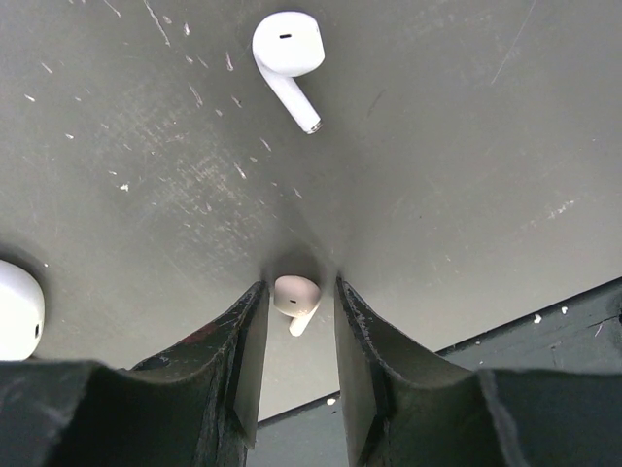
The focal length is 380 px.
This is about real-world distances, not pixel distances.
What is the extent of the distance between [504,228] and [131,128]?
5.02 inches

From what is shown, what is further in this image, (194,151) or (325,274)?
(325,274)

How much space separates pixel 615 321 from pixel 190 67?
18.1 cm

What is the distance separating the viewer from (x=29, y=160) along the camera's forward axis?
12.6 centimetres

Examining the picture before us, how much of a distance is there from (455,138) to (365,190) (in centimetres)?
3.1

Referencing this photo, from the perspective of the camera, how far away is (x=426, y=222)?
132 millimetres

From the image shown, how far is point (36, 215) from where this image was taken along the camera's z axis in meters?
0.138

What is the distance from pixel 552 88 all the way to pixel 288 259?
99mm

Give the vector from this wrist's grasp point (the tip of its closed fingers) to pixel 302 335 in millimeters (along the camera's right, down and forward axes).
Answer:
(0, 23, 17)

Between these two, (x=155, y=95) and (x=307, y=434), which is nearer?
(x=155, y=95)

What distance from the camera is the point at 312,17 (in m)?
0.099

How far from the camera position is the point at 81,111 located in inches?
4.55

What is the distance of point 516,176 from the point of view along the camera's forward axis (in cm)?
12.1

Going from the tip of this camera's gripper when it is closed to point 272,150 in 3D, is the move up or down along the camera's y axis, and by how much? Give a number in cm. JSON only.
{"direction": "up", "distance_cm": 4.7}

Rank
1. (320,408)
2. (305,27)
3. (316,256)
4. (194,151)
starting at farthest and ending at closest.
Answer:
(320,408) > (316,256) > (194,151) > (305,27)

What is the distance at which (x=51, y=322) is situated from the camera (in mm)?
170

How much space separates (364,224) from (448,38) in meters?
0.061

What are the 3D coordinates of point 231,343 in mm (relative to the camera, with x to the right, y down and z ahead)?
(-18, 24, 87)

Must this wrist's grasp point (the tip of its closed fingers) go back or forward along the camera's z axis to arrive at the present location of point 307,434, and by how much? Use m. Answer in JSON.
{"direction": "forward", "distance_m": 0.058}

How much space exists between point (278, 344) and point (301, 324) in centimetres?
2.3

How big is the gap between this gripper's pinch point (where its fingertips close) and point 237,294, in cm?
2.7

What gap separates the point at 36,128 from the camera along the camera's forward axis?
12.0 cm

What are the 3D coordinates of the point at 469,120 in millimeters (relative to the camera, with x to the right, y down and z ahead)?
(47, -34, 111)

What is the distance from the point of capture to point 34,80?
11.1 centimetres

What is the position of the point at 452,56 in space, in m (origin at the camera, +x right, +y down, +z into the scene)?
(0.038, -0.049, 0.102)

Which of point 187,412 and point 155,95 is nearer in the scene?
point 187,412

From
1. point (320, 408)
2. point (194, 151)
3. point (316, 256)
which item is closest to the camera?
point (194, 151)
